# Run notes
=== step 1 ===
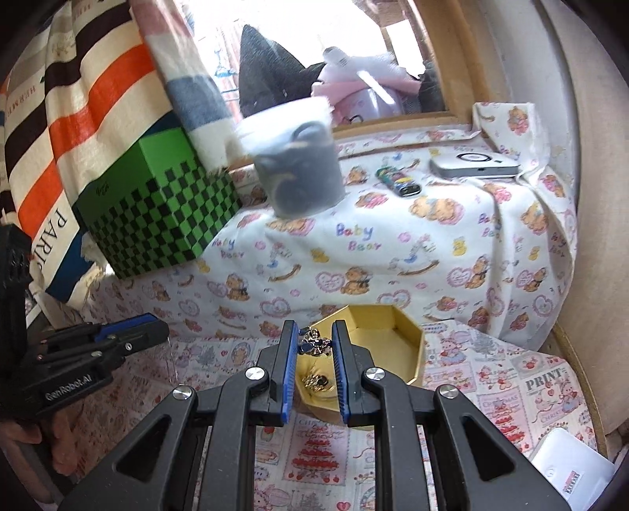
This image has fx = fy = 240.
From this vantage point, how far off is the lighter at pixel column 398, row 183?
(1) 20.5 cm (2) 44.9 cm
1
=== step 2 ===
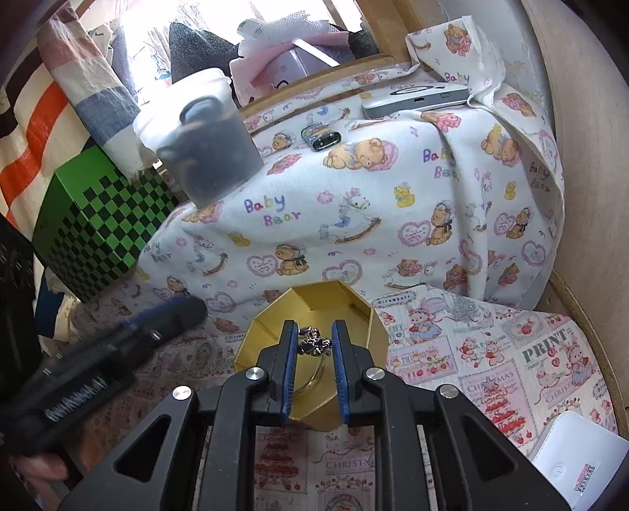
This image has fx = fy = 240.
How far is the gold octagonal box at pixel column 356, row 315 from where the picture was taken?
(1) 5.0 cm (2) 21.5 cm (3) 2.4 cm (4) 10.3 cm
2
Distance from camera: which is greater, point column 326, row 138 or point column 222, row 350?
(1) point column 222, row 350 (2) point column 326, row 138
1
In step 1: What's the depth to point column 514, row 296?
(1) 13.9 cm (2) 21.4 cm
2
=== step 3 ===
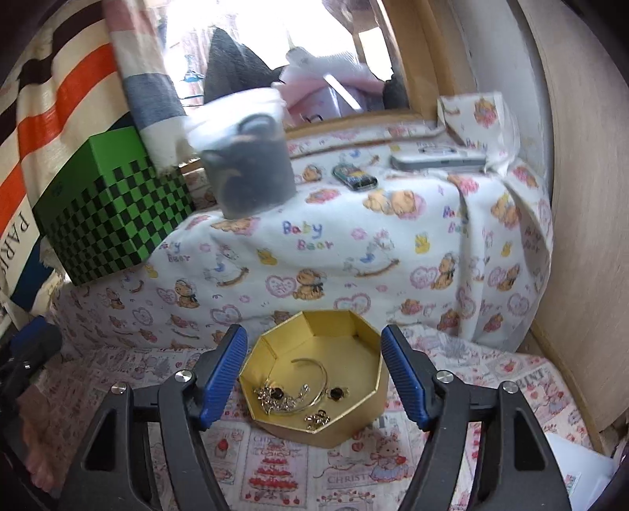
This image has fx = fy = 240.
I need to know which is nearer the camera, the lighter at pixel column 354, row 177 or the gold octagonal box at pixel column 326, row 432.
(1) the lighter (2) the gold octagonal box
2
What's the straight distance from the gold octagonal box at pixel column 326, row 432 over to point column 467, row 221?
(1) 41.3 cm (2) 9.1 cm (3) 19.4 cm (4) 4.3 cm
3
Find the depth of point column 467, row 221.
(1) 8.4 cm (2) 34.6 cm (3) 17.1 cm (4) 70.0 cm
3
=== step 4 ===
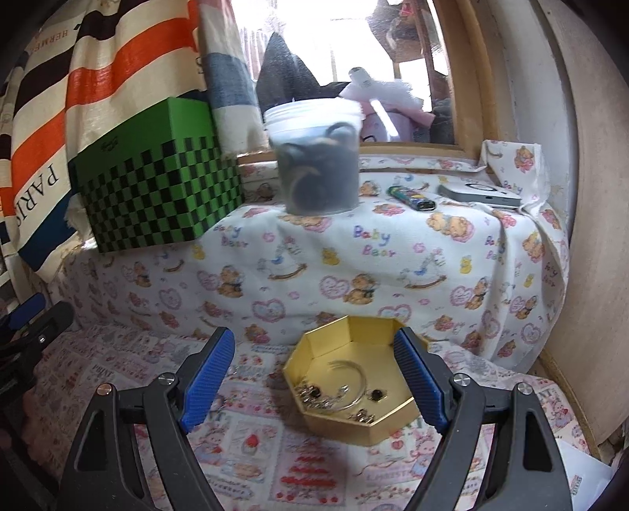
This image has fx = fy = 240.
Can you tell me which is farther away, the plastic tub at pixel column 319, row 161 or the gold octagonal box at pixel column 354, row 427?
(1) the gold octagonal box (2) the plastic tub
2
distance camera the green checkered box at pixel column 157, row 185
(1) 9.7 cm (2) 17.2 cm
2
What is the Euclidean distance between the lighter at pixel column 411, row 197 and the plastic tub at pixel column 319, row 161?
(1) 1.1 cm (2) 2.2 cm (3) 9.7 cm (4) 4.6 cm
3
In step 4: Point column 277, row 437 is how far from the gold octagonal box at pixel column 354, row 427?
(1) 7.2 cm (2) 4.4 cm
1
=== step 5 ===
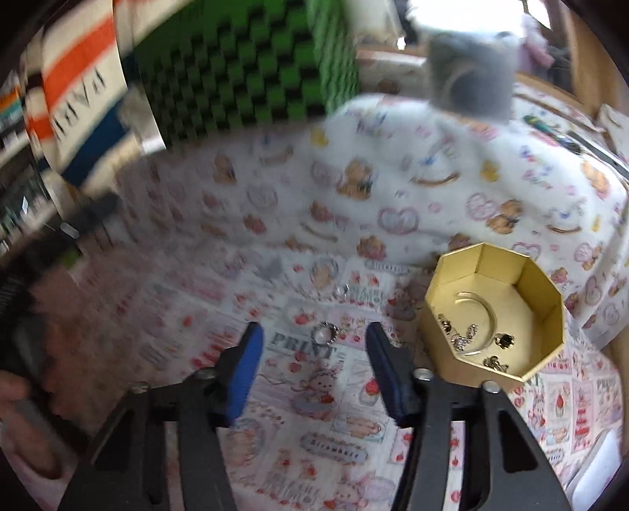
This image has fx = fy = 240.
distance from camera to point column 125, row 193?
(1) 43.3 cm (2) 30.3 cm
2
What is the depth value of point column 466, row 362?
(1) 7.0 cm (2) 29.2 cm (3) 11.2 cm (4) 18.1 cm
3
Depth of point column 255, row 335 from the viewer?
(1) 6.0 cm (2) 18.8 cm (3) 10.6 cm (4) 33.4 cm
3
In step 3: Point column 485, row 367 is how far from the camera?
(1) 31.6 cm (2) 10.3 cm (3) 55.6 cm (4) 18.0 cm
4
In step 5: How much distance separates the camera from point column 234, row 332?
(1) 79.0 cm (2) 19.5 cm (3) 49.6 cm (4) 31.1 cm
2
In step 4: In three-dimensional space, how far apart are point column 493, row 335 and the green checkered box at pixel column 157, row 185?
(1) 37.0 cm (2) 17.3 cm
1
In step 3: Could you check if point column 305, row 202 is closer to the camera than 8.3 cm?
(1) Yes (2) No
2
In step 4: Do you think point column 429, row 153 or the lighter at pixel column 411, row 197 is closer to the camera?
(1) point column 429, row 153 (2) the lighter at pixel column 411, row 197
2
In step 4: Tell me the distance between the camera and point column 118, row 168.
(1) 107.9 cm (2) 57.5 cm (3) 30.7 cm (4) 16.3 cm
4
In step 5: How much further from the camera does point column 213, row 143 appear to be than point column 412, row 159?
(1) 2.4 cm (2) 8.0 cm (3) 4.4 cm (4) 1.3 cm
3
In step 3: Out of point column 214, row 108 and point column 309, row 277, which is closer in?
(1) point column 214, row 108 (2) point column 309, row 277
1
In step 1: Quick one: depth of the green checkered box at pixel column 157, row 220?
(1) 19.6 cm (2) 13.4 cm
1
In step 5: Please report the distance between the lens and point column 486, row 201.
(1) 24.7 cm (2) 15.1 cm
2
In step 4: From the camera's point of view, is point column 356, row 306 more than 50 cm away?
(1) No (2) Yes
1
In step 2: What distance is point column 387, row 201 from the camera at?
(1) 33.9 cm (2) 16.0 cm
2
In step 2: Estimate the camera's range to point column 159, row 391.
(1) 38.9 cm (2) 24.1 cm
2
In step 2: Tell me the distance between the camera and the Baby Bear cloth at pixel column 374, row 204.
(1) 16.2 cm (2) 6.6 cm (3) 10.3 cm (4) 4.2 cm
1
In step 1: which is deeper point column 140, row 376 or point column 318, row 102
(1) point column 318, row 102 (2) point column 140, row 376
2
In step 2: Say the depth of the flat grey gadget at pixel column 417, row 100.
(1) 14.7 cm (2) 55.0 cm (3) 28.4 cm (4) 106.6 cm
1
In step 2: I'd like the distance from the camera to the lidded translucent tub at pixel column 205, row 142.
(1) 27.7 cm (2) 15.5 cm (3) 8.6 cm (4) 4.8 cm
2
